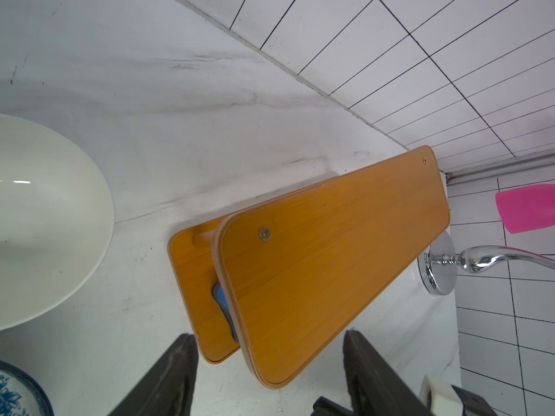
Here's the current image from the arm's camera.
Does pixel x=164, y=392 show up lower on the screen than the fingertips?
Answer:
Yes.
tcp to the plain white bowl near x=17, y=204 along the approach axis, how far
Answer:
Only counting the approach direction, the plain white bowl near x=17, y=204 is forward of the fingertip plane by 10 centimeters.
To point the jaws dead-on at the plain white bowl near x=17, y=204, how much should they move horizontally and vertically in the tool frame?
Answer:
Relative to where the gripper currently aims, the plain white bowl near x=17, y=204 lies 19 centimeters to the left and 1 centimeter up.
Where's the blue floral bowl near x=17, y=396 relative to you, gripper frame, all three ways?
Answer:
To land the fingertips on the blue floral bowl near x=17, y=396, translate the gripper 17 centimeters to the left, 9 centimeters down and 3 centimeters forward.
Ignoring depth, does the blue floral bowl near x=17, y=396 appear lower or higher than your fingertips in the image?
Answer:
The blue floral bowl near x=17, y=396 is lower in the image.
